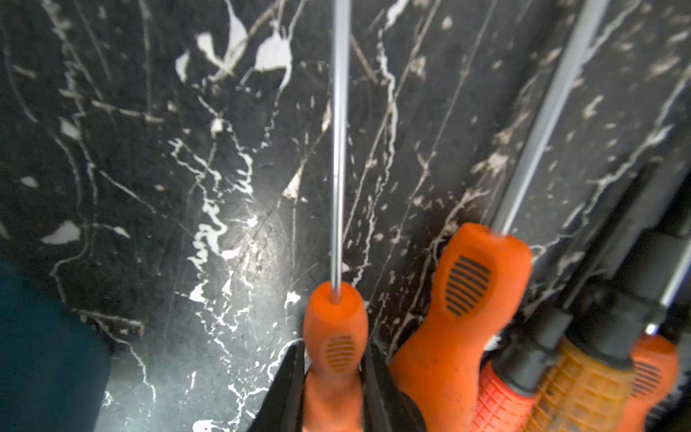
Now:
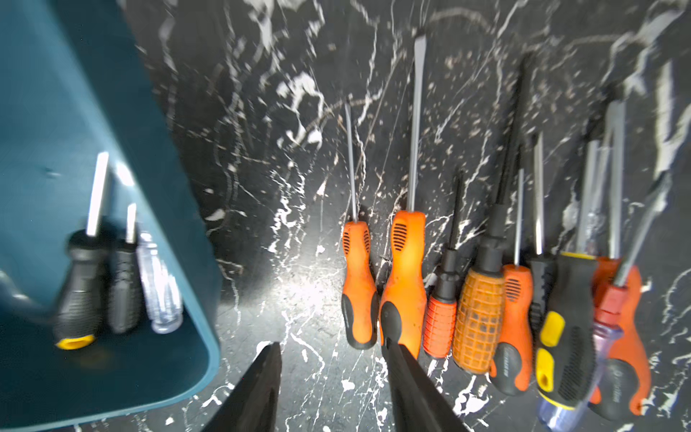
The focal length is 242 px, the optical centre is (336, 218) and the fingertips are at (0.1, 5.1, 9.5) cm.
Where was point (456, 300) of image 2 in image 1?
[537, 390]
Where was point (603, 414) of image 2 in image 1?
out of view
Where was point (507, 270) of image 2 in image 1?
[639, 347]
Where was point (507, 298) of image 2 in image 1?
[631, 393]
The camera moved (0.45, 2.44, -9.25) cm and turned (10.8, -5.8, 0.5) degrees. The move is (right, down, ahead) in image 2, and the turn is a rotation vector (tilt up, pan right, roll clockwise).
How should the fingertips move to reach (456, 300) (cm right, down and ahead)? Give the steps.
In image 1: (537, 390)
Lens distortion: small
Corrected for the turn = (537, 390) rotated by (-10.8, 5.8, -0.5) degrees = (631, 494)
Shift in y = 494 - 300 = 194 px
Pixels from centre = 494 - 218 = 276 px
Depth = (focal length * move down - pixels from centre * move ahead) / shift = (242 * 2.44 - 276 * (-9.25)) / 194 = (590.48 - (-2553)) / 194 = 3143.48 / 194 = 16.2 cm
Right of the camera: about 8.0 cm
Down from the camera: about 5.1 cm
From the fingertips = (right, down, depth) - fingertips = (8.0, 5.1, 16.2) - (0.1, 5.1, 9.5) = (7.9, 0.0, 6.7) cm
If I closed now, would that point be between the fingertips? no
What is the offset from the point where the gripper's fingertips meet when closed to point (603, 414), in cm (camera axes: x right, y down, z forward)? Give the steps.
In image 1: out of view, so can't triangulate
Depth by eye: about 15.7 cm
Right of the camera: about 17.4 cm
Down from the camera: about 11.8 cm
From the fingertips = (right, down, depth) - fingertips = (17.4, 11.8, 15.7) - (0.1, 5.1, 9.5) = (17.3, 6.7, 6.2) cm
If I closed now, would that point be between the fingertips? no
